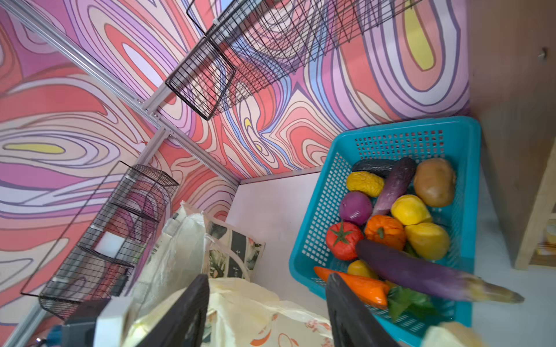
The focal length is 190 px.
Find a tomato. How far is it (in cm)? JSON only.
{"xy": [344, 234], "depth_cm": 40.5}
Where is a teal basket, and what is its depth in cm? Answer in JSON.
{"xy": [443, 138], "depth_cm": 37.3}
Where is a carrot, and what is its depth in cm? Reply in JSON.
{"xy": [371, 289], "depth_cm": 30.7}
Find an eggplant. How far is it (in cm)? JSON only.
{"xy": [431, 278], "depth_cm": 24.2}
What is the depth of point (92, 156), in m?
0.589
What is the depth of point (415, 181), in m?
0.384
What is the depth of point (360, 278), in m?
0.331
